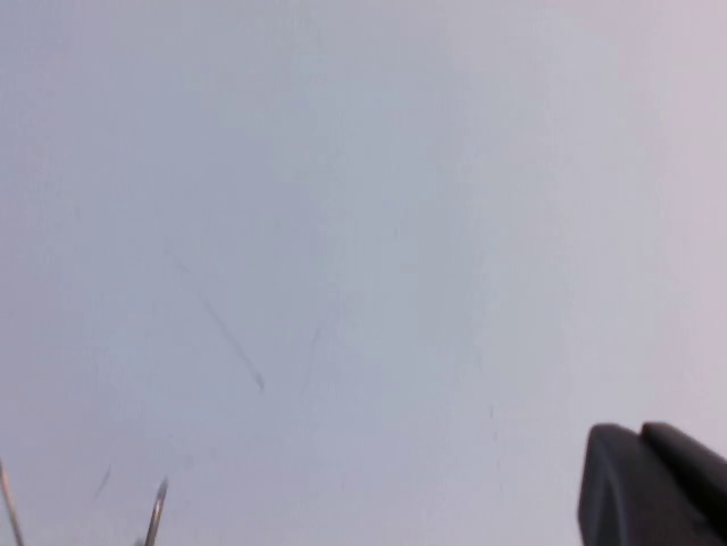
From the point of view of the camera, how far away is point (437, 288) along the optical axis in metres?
0.585

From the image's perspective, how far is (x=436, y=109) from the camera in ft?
1.851

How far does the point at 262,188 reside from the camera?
1.865 ft

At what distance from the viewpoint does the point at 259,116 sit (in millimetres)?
561

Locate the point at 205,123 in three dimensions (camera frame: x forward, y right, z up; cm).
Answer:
(56.1, -12.7, 13.3)

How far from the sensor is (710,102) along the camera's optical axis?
1.871 feet

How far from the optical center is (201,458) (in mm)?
590

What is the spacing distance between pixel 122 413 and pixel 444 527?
293 millimetres

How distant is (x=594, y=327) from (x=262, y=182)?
30.7cm

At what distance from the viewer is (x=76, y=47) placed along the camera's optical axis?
1.807 feet

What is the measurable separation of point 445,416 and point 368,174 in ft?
0.714

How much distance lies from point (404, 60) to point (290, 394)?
292 millimetres

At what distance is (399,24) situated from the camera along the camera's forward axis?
0.554 m

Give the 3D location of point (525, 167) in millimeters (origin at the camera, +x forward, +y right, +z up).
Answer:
(573, 136, 100)

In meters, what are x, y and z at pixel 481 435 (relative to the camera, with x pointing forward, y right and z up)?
(0.598, 0.104, -0.127)

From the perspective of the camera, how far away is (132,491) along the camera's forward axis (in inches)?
23.21

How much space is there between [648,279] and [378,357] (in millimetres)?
238

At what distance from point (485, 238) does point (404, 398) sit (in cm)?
15.3
